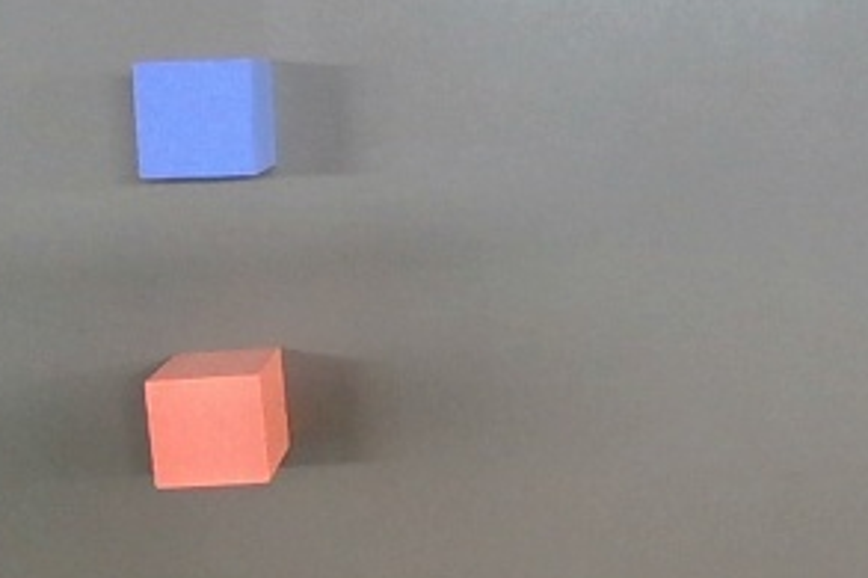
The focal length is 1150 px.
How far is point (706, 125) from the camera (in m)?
0.654
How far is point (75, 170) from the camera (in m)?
0.651
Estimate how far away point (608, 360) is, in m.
0.672
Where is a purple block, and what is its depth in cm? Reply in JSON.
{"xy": [205, 120], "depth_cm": 58.8}
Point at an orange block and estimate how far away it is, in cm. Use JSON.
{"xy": [217, 413], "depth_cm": 61.0}
